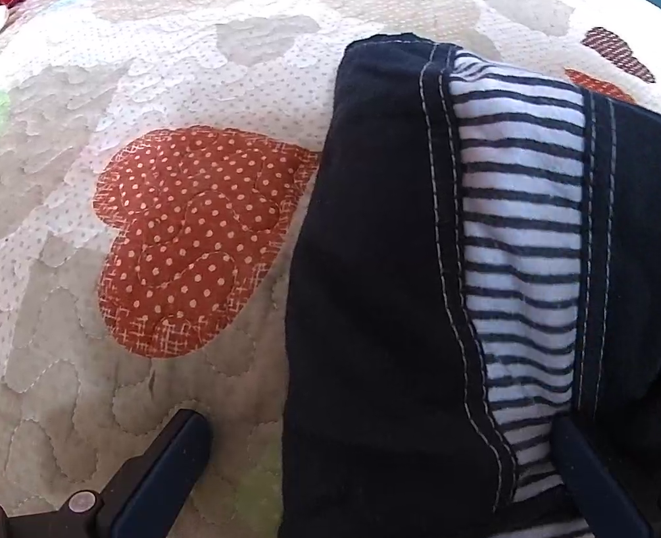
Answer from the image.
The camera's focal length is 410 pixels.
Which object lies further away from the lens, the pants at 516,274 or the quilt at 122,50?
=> the quilt
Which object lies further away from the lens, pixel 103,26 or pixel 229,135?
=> pixel 103,26
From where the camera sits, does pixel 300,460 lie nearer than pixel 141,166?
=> yes
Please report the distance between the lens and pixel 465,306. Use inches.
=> 3.4 inches
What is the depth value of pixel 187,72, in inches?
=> 6.8 inches
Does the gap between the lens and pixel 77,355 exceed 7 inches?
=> no
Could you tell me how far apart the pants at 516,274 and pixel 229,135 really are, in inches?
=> 4.6 inches
